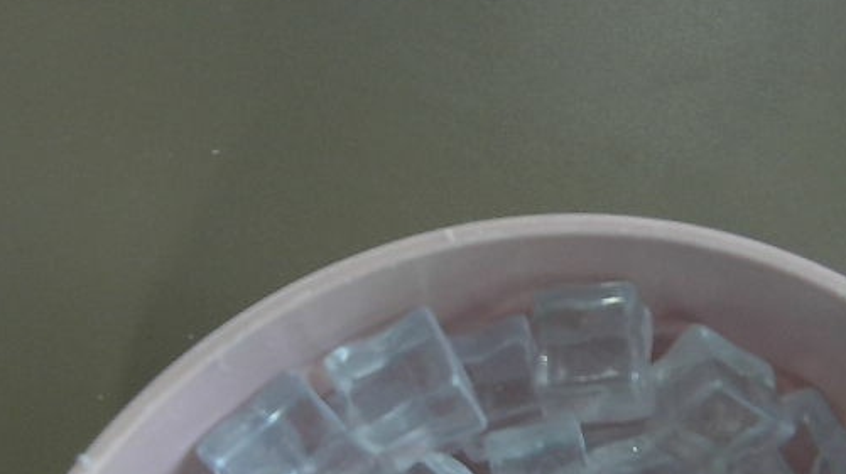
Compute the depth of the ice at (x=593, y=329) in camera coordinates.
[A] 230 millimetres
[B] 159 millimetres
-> B
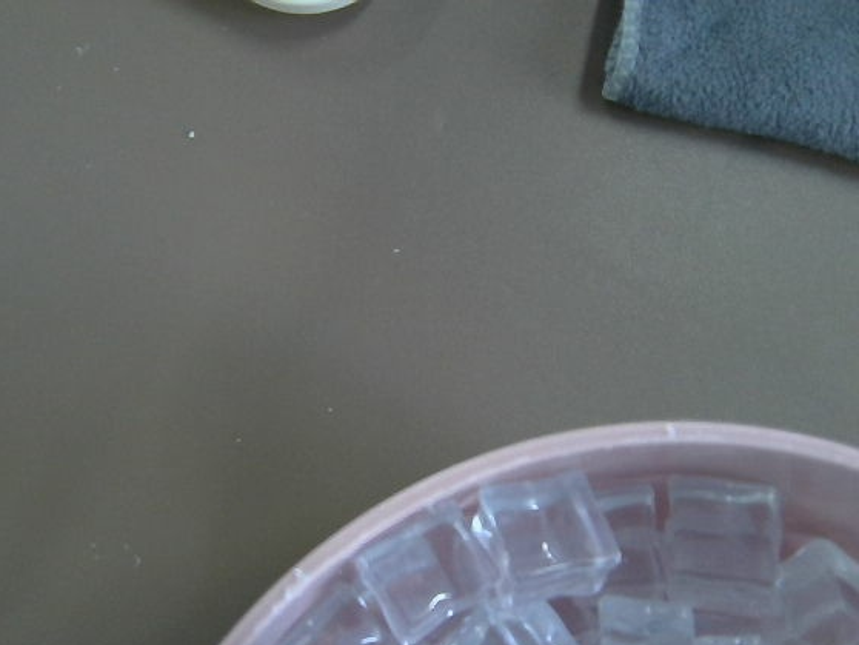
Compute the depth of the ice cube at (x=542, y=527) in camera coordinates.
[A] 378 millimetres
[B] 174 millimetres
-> B
